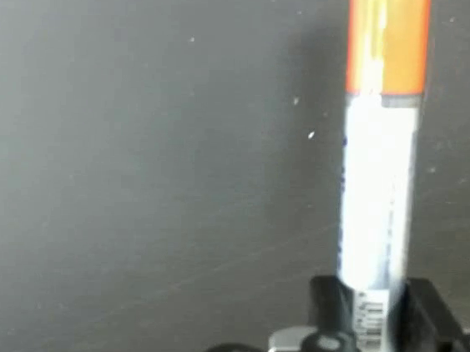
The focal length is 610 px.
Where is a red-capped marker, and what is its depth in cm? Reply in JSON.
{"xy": [380, 178], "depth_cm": 14.9}
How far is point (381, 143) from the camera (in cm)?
14.7
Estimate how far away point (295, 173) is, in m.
0.220
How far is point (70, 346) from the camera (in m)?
0.236
